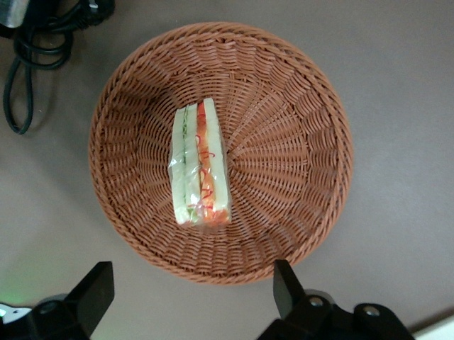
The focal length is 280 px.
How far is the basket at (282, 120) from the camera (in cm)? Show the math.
Physical span ≈ 28.8 cm
Opposite edges: (89, 153), (352, 153)
Span in the image = 352 − 89 = 263 px
Distance from the camera = focal length × physical span ÷ span in the image = 280 × 28.8 ÷ 263 = 30.7 cm
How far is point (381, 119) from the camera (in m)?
0.315
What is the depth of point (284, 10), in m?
0.306
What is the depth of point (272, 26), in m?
0.311
